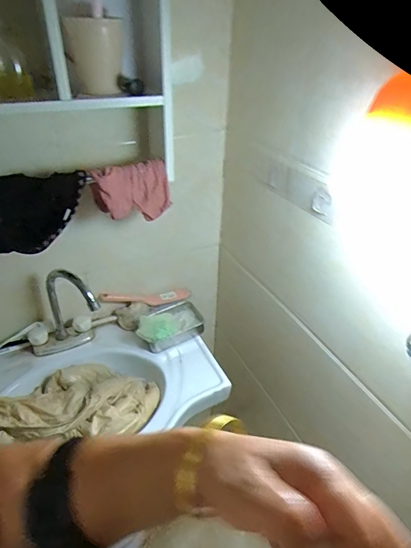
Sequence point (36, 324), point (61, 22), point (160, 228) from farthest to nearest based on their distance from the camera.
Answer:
1. point (160, 228)
2. point (36, 324)
3. point (61, 22)

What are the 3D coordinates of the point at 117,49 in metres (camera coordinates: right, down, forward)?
(-0.143, -0.367, 0.603)

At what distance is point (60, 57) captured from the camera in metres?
0.544

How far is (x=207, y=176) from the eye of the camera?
2.895ft

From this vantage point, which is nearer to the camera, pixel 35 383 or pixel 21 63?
pixel 21 63

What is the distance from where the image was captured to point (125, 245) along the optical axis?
89.2 cm

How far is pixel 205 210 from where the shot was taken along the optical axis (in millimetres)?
937

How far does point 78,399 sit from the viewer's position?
68.1 centimetres

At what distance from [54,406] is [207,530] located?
2.508ft

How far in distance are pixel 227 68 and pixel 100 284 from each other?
1.874 ft

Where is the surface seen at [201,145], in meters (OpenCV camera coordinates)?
(-0.010, -0.293, 0.839)

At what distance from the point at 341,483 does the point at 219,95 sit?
784 millimetres

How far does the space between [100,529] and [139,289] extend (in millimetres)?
775

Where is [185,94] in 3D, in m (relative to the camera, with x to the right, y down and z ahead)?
(-0.041, -0.365, 0.749)

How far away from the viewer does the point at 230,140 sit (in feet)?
2.707

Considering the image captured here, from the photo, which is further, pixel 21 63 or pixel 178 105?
pixel 178 105

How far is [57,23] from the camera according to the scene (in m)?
0.526

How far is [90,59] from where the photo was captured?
1.931 ft

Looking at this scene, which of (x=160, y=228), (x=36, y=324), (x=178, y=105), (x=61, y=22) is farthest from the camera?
(x=160, y=228)

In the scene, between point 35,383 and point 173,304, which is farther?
point 173,304

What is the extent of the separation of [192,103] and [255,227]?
0.310m

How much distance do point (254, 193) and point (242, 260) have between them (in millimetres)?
206

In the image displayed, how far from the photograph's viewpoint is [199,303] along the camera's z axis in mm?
1098
